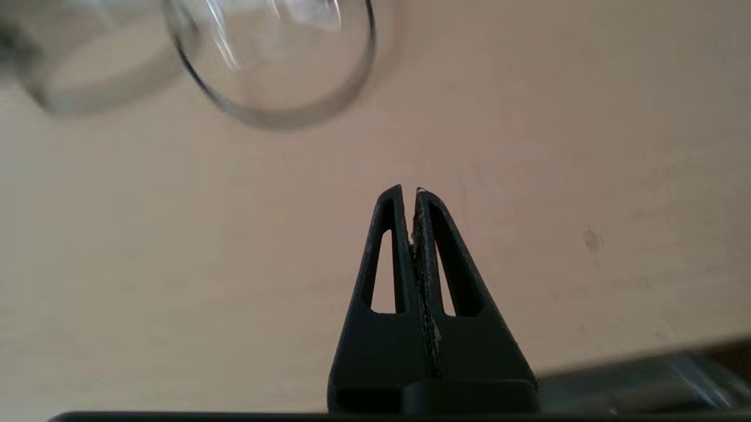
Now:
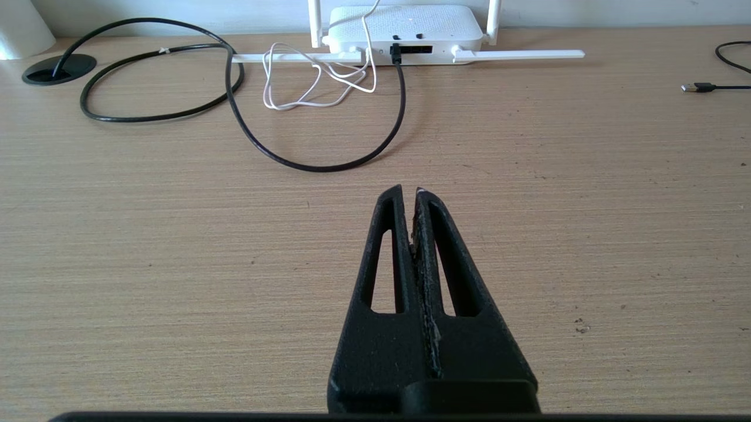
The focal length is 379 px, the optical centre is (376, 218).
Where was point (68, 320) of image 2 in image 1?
[67, 326]
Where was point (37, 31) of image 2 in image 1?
out of view
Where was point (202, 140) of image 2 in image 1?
[160, 107]
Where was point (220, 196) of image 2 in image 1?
[191, 168]
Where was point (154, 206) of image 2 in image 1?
[125, 191]
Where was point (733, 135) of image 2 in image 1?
out of view
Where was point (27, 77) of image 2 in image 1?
out of view
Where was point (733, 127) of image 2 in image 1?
out of view
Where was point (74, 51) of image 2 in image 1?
out of view
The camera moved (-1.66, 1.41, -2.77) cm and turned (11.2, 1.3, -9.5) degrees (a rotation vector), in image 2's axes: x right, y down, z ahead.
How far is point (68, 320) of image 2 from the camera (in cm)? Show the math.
Same point in image 1: (67, 326)
Lens distortion: small
Corrected for the turn = (67, 326) rotated by (-11.2, -1.3, 9.5) degrees = (10, 355)
Shift in x = 10 − 68 = -58 px
Pixels from centre = 10 − 376 = -366 px
Depth = (focal length × move right − pixels from centre × move ahead) ÷ shift = (379 × (-1.66) − (-366) × (-2.77)) ÷ (-58) = (-629.14 − 1013.82) ÷ (-58) = -1642.96 ÷ (-58) = 28.3 cm
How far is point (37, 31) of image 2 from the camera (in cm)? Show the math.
Same point in image 1: out of view, so can't triangulate
Depth by eye ≈ 55.6 cm
